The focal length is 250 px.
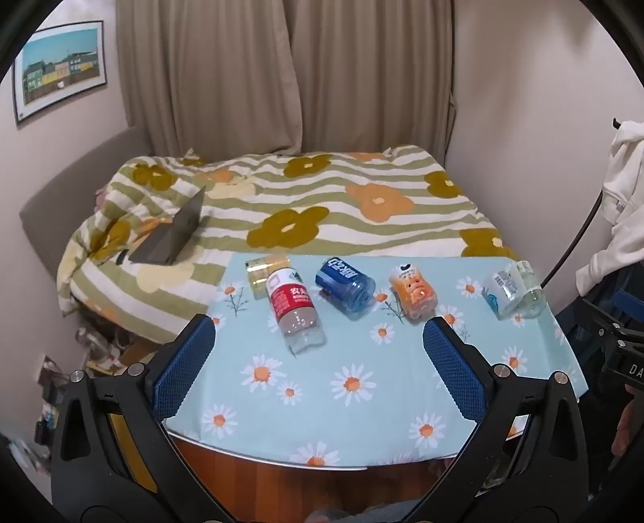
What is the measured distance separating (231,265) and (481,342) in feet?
1.678

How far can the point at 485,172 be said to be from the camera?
41.07 inches

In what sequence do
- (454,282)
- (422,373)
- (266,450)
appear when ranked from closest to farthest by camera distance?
(266,450) < (422,373) < (454,282)

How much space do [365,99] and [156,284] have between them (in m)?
1.488

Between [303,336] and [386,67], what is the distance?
1574 mm

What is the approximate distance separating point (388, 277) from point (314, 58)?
4.455 feet

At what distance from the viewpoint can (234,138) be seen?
146.7 cm

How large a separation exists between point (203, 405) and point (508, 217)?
125.6 centimetres

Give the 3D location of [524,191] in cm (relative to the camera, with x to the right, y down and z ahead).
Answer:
(86.2, -23.2, 77.0)

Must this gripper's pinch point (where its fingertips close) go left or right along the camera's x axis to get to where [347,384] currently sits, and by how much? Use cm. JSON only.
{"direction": "right", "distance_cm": 4.0}

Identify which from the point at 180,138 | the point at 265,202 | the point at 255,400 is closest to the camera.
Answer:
the point at 255,400

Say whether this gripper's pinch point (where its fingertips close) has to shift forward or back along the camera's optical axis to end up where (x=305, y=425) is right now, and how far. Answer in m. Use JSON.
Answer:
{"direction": "forward", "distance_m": 0.138}

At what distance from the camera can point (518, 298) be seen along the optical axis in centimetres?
34.4

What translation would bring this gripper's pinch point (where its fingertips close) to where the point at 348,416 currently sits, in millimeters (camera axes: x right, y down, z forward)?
(38, 196, 147)

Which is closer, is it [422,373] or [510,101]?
[422,373]

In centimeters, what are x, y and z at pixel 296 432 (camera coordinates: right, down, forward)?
(-3.2, 24.7, 26.0)

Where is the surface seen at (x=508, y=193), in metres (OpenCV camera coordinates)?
(0.861, -0.243, 0.883)

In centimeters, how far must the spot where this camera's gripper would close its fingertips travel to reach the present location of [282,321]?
24.0

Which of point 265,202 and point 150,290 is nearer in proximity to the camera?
point 150,290

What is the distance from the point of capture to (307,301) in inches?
14.62

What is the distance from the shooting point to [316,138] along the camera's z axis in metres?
1.531

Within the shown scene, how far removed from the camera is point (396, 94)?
134.4 cm

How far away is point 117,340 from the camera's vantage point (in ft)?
2.769

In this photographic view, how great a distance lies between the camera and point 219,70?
3.804ft

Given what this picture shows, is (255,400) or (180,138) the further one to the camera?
(180,138)

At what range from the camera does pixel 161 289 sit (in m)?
0.707

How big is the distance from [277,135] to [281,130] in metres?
0.045
